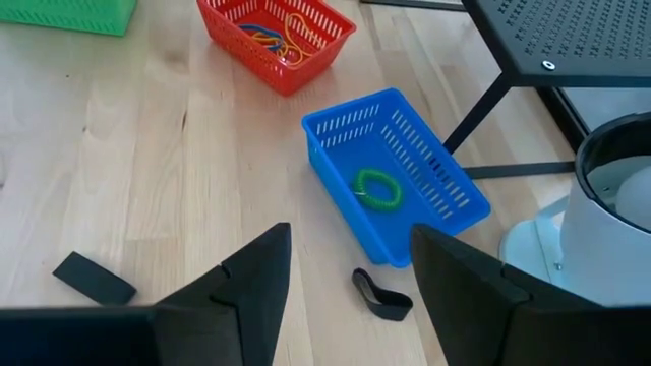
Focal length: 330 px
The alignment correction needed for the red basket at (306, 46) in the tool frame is 34 mm left and 68 mm up.
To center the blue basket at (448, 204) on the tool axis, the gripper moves 110 mm right and 80 mm down.
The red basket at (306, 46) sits 370 mm from the gripper's fingertips.
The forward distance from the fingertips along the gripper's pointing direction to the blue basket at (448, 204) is 197 mm.
